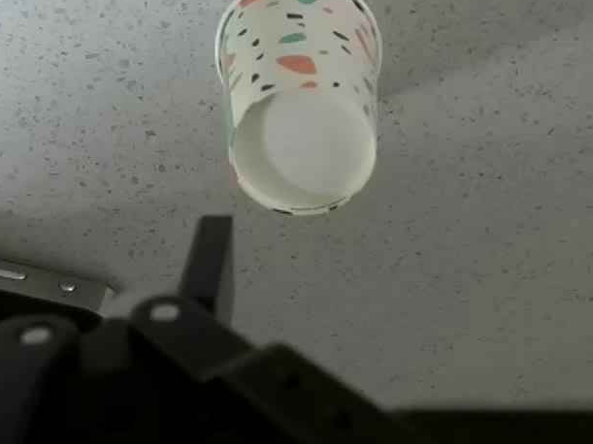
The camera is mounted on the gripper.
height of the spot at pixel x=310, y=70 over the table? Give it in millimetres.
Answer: 103
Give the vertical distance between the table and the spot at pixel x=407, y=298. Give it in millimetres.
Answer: 0
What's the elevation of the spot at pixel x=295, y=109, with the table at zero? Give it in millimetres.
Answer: 118
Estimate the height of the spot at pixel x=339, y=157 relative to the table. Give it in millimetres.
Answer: 121
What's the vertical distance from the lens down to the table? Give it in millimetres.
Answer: 364
